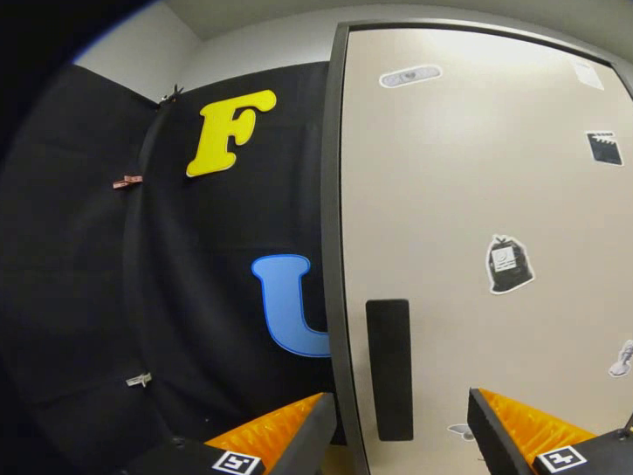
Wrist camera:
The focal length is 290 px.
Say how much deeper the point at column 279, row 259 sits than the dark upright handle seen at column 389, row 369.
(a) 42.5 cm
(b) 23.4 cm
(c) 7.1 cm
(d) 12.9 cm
a

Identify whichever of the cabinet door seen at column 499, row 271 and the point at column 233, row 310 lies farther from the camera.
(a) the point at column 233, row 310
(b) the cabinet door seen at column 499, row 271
a

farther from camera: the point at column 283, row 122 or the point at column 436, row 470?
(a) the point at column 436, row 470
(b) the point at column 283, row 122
b

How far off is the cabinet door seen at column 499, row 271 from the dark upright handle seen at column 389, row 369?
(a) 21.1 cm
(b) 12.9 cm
b

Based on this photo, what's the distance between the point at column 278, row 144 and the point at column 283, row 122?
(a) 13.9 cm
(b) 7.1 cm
b

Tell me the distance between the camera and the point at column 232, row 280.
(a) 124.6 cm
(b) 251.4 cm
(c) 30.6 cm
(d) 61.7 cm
d

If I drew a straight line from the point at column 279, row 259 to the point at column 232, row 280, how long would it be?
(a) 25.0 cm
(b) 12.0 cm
b

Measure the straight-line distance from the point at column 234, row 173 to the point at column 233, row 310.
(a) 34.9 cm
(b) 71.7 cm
a

